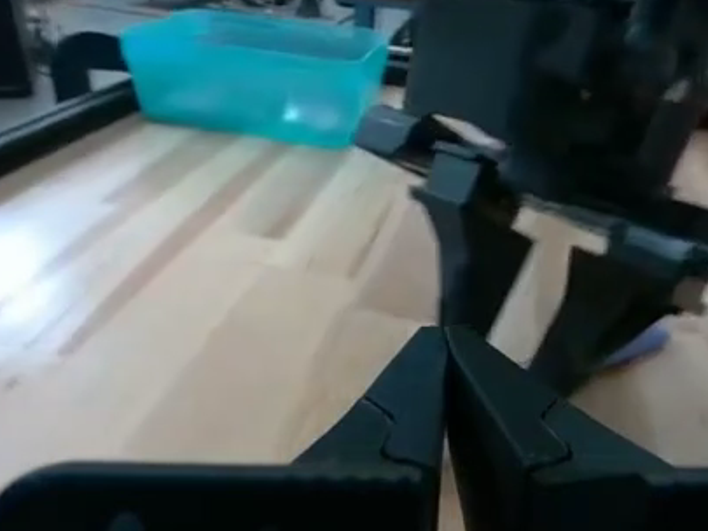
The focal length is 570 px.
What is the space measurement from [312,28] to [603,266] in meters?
0.414

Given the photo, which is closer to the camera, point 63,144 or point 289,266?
point 289,266

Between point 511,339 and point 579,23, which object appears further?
point 511,339

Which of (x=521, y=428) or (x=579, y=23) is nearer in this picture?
(x=521, y=428)

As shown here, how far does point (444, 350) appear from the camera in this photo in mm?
92

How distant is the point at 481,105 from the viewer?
0.147 metres

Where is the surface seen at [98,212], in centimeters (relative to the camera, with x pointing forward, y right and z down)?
(32.9, -14.3, -3.0)

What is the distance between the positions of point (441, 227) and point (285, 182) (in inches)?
7.22

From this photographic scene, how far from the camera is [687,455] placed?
0.196 m

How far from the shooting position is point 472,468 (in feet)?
0.262

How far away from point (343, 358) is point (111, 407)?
0.087m

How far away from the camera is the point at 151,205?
13.30 inches

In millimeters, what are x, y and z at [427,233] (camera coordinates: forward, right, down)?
(325, 43, -19)

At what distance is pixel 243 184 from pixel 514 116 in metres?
0.252

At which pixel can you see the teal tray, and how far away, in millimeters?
(254, 77), 413 millimeters

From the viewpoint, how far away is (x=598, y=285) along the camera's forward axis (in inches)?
6.63

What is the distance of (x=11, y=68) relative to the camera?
117.42 inches

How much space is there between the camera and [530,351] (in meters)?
0.242
